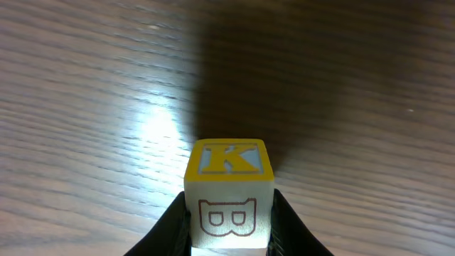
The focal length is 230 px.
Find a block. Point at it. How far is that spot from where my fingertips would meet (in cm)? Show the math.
Where the fingertips would meet: at (224, 211), depth ~ 9.5 cm
Block: at (229, 185), depth ~ 7.3 cm
Ahead = object depth - fingertip depth = 7.3 - 9.5 = -2.2 cm
Right of the fingertips ~ 0.2 cm
Down from the fingertips ~ -1.6 cm
Total distance = sqrt(ahead**2 + right**2 + down**2) = sqrt((-2.2)**2 + 0.2**2 + (-1.6)**2) = 2.7 cm
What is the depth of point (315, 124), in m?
0.097
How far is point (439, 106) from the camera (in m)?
0.093
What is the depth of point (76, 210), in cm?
11.8
